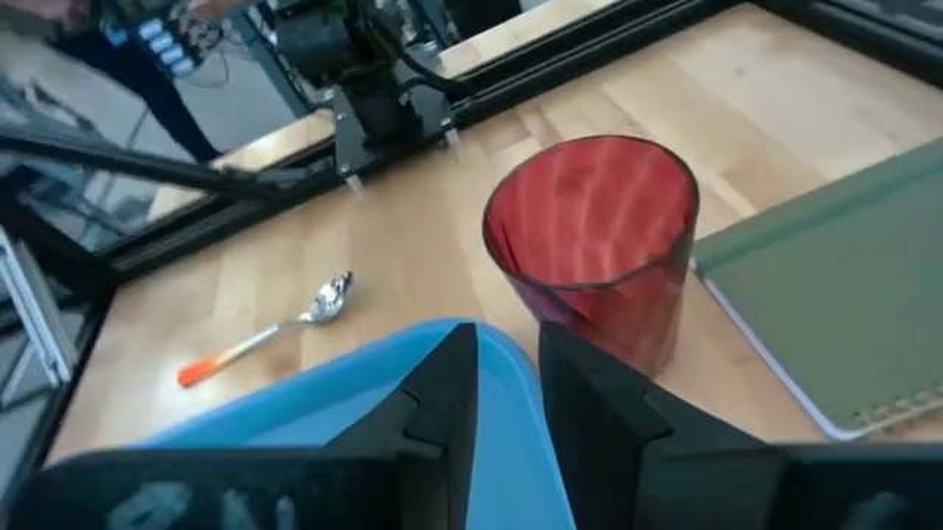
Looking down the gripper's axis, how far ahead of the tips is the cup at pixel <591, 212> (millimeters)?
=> Projected onto the approach axis, the distance from the fingertips to the cup at pixel <591, 212> comes to 146 millimeters.
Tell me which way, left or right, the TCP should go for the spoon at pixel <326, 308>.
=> With the gripper as reference, the spoon at pixel <326, 308> sits to the left.
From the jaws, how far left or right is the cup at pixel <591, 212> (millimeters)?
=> The side offset from the fingertips to the cup at pixel <591, 212> works out to 51 millimeters to the right.
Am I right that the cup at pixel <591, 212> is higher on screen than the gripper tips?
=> Yes.
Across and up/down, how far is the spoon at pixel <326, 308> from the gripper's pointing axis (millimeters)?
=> The sideways and vertical offset from the gripper's axis to the spoon at pixel <326, 308> is 121 millimeters to the left and 102 millimeters down.
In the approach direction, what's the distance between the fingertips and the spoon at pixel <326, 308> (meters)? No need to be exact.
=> Depth-wise, along the approach, the spoon at pixel <326, 308> lies in front of the fingers by 0.23 meters.
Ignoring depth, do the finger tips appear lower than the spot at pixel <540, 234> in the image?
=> Yes.
